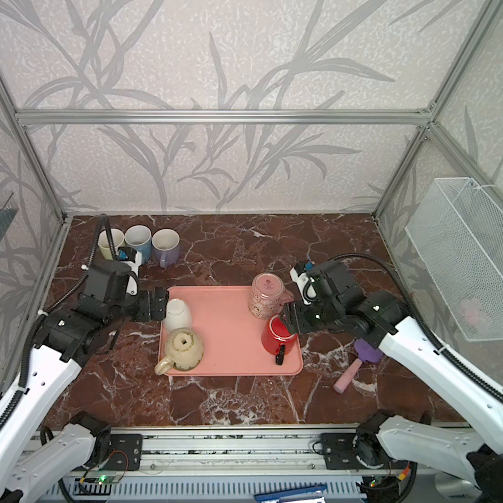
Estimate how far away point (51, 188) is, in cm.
116.1
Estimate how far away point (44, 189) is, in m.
1.140
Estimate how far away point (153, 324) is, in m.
0.961
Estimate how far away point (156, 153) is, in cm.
108.5
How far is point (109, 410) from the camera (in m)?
0.816
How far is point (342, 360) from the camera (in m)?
0.893
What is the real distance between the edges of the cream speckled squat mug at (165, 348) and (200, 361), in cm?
9.4
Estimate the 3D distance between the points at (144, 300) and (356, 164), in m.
0.883
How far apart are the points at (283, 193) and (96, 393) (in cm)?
88.2
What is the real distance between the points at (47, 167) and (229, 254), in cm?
67.3
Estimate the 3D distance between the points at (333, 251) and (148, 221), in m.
0.660
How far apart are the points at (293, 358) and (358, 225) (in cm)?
58.6
